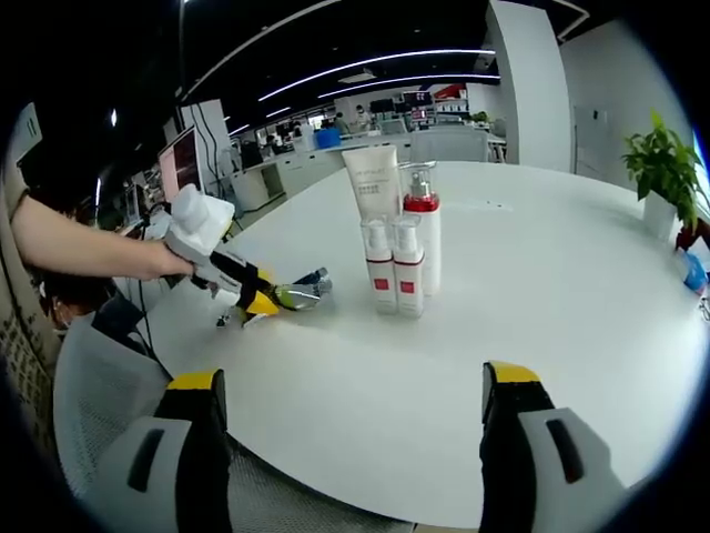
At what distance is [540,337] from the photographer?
0.626ft

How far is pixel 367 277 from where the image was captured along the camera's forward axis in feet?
1.156

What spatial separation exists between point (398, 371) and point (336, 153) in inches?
111.31

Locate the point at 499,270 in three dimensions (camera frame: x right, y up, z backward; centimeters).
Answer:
(21.7, -0.8, -29.9)

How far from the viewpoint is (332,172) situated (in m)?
2.626

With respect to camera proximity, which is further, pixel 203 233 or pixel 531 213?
pixel 531 213

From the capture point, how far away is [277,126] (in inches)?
177.41

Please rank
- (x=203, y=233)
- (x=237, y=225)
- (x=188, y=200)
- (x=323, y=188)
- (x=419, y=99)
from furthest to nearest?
(x=419, y=99) > (x=237, y=225) > (x=323, y=188) > (x=203, y=233) > (x=188, y=200)

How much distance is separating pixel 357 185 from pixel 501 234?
0.990ft

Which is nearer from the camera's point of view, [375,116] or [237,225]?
[237,225]

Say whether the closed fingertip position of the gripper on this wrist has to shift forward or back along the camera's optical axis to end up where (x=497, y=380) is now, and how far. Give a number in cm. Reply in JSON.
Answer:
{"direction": "back", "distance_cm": 5.3}

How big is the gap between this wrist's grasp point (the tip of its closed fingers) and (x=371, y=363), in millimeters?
111

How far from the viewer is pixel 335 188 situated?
2.739 ft

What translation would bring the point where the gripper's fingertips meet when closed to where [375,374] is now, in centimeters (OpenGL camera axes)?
(1.0, -5.4, -8.8)

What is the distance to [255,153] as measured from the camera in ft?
10.210

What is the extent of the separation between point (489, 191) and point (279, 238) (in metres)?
0.589

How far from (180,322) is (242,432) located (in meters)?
0.281

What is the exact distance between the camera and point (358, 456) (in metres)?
0.146

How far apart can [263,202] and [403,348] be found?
376.1 centimetres

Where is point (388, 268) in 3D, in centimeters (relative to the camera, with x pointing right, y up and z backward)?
(3.6, -0.3, -23.6)

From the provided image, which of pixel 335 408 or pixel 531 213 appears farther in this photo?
pixel 531 213

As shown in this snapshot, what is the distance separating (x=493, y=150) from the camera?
6.993 feet

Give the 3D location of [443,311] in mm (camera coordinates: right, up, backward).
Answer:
(108, -56, -265)

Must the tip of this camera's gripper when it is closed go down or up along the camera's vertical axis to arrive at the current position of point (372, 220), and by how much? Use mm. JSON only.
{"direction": "up", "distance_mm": 100}

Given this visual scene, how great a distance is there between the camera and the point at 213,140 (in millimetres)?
3283

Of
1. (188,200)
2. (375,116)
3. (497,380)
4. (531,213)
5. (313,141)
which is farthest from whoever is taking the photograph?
(375,116)

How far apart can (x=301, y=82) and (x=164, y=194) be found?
4.690m
